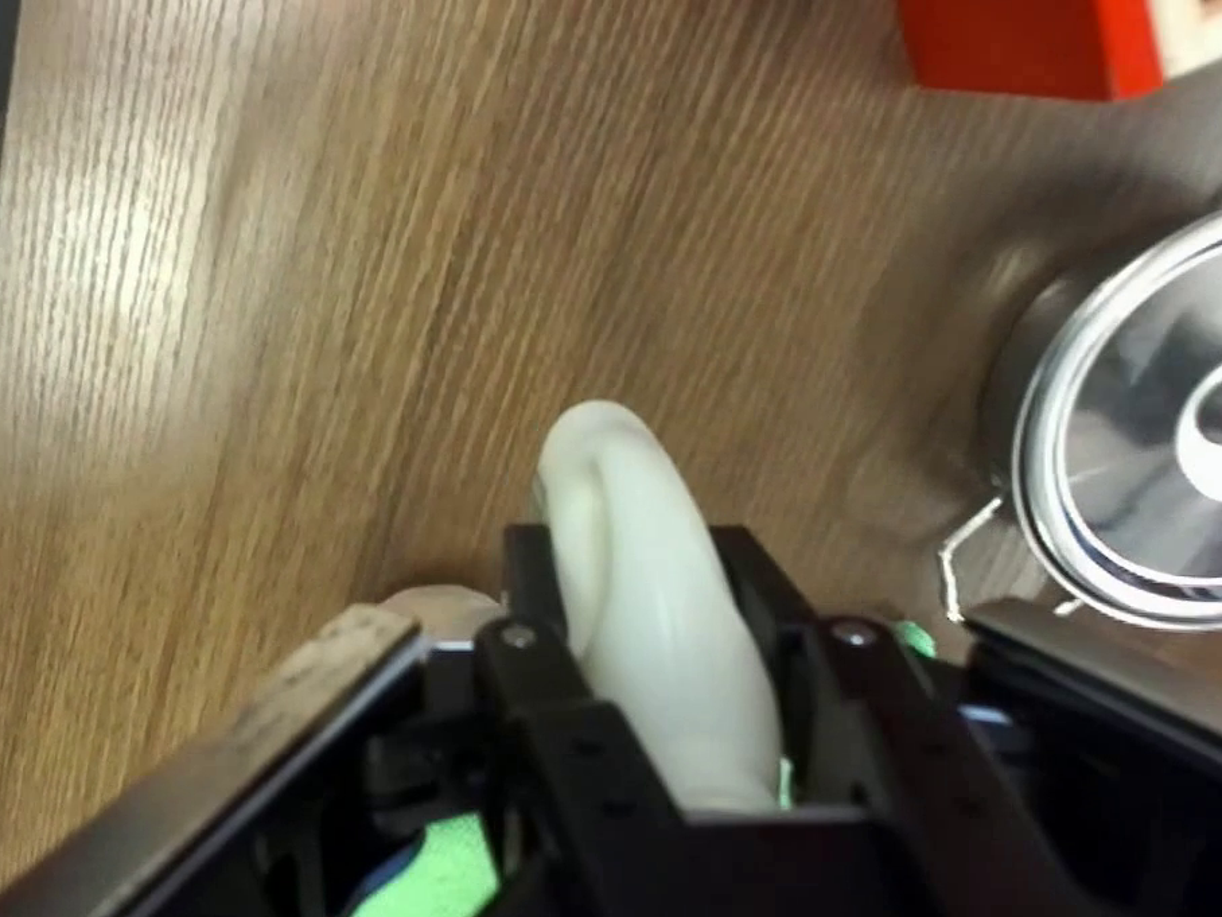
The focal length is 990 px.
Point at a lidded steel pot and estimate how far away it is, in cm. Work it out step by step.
Pixel: (1160, 457)
Edge pixels: (1137, 251), (1137, 624)
Apparent span = 624 - 251 = 373 px
Real span ≈ 8.7 cm
Depth = focal length × real span / apparent span = 990 × 8.7 / 373 = 23.1 cm
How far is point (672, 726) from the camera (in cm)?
12.7
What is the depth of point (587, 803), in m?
0.09
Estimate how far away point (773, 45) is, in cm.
22.3
